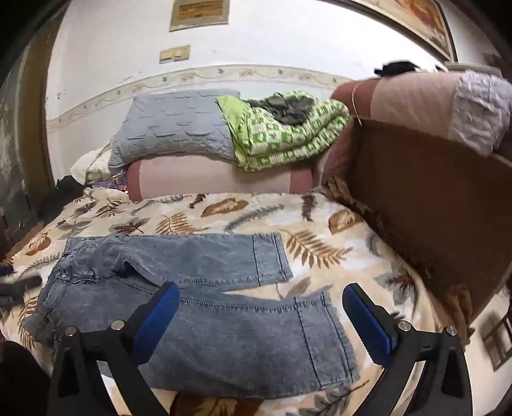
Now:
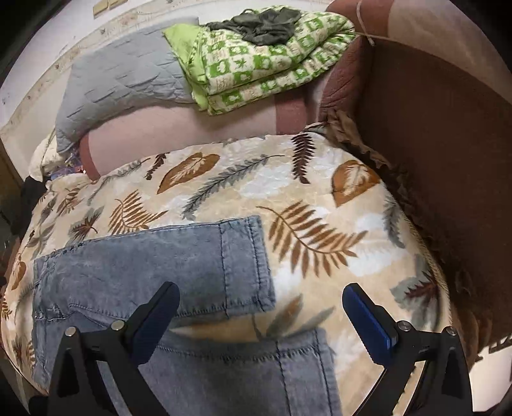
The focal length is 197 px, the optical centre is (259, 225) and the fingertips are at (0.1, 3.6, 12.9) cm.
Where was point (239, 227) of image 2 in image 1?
[267, 237]
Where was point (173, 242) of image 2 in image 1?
[218, 242]
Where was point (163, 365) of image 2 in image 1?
[200, 318]
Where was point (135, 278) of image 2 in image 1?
[184, 262]
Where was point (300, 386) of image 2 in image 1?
[314, 327]
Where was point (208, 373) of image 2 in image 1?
[242, 319]
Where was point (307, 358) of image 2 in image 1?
[317, 309]
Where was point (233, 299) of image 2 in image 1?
[263, 273]
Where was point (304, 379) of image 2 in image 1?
[317, 322]
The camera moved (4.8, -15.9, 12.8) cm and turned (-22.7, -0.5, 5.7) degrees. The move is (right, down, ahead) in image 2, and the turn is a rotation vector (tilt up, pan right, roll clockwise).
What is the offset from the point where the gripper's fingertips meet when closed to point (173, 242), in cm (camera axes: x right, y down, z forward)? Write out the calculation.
Same point in image 1: (218, 242)
Lens distortion: small
Corrected for the turn = (218, 242) rotated by (22.7, 0.5, -5.7) degrees = (216, 166)
Parallax in y = 166 - 242 = -76 px
Pixels from centre = 166 - 225 = -59 px
Depth = (focal length × move down - pixels from centre × move ahead) / parallax = (197 × (-15.9) - (-59) × 12.8) / (-76) = (-3132.3 - (-755.2)) / (-76) = -2377.1 / (-76) = 31.3 cm
Right of the camera ≈ -14.7 cm
Down from the camera ≈ 2.9 cm
Offset = (right, down, depth) - fingertips = (-14.7, 2.9, 31.3) - (0.1, 3.6, 12.9) = (-14.8, -0.7, 18.4) cm
Between the fingers? no
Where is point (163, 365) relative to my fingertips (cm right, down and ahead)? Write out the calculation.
Same point in image 1: (200, 318)
Lens distortion: too large to triangulate
Depth by eye ≈ 19.4 cm
Right of the camera ≈ -13.1 cm
Down from the camera ≈ 19.0 cm
Offset = (right, down, depth) - fingertips = (-13.1, 19.0, 19.4) - (0.1, 3.6, 12.9) = (-13.2, 15.4, 6.5) cm
Between the fingers? no
